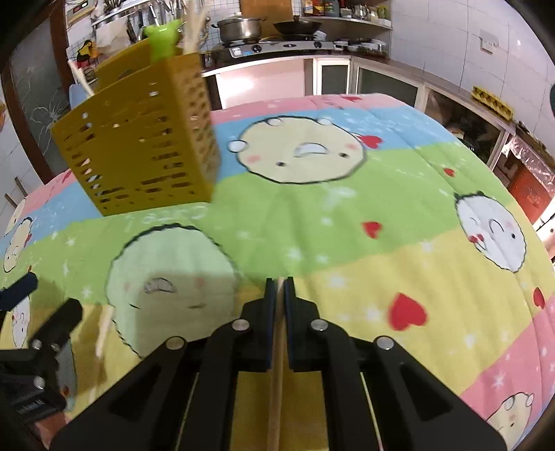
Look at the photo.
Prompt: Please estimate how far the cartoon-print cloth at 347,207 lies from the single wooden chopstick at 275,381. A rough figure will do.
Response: Approx. 0.13 meters.

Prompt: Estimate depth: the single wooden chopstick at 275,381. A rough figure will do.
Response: Approx. 0.09 meters.

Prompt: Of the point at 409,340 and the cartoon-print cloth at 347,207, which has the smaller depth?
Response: The point at 409,340.

